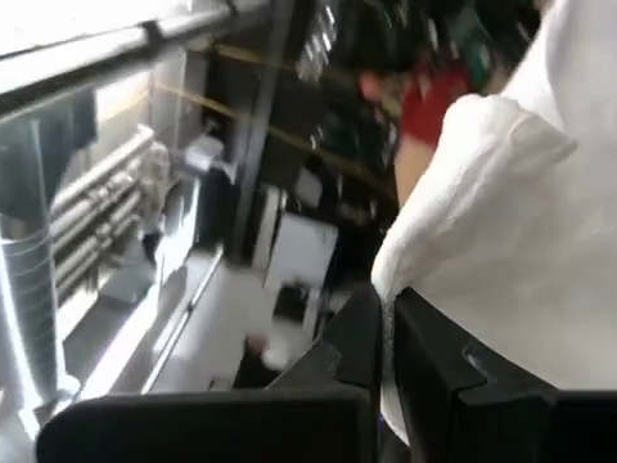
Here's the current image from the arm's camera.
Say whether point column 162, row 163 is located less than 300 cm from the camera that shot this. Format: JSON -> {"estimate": false}
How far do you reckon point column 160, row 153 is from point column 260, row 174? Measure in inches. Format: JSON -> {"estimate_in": 33.1}
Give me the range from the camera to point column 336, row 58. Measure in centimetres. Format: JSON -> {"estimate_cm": 328.6}
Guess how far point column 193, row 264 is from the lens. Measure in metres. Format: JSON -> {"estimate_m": 4.019}
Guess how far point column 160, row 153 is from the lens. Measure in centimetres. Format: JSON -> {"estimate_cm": 361.6}
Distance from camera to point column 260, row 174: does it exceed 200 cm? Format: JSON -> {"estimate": true}
